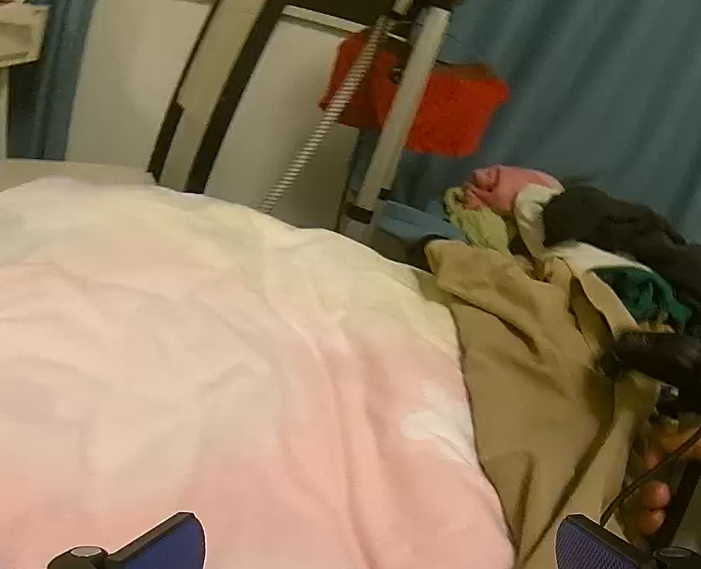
<question>Is the spot at (85, 421) at less than 10cm from the camera?</question>
<answer>no</answer>
<question>What is the distance between the spot at (418, 7) and the spot at (669, 149), measured point to point in cm?</question>
<answer>Just about 86.3cm.</answer>
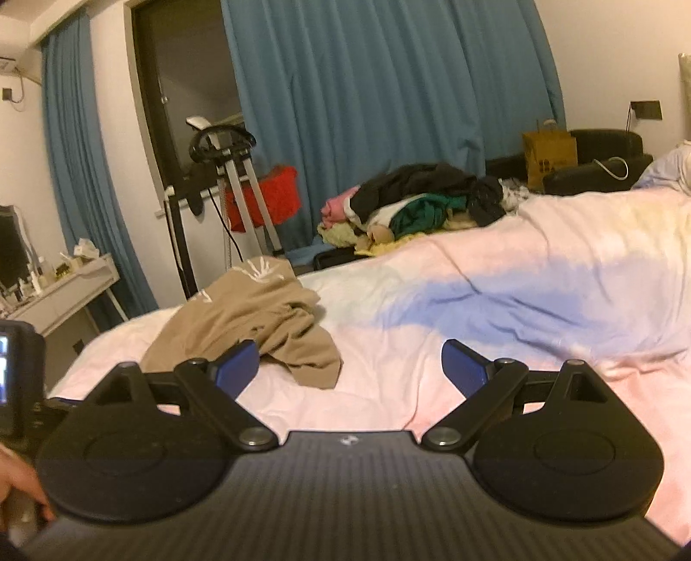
<question>Is the spot at (221, 366) at less than 17cm from the camera?</question>
<answer>yes</answer>
<question>What is the distance between the spot at (387, 70) and the spot at (221, 366), measured point to point in cm?</question>
<answer>Just about 154.2cm.</answer>
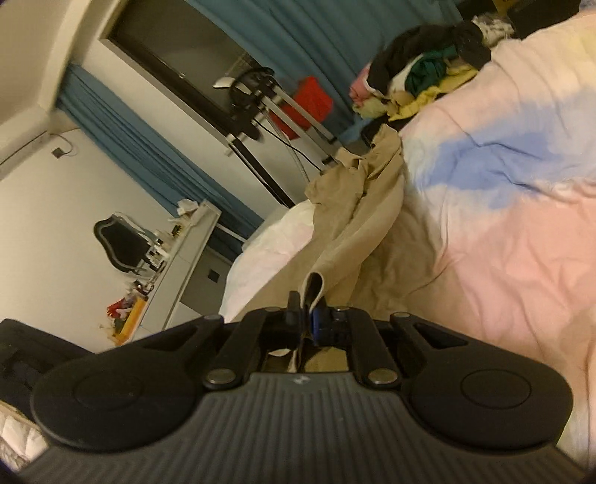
<question>Is the spot at (91, 253) at less than 100cm from the camera?</question>
<answer>no</answer>
<question>What is the distance between the spot at (136, 262) and the spot at (213, 9), measured point to point in cm?</question>
<answer>Just about 160.2cm.</answer>
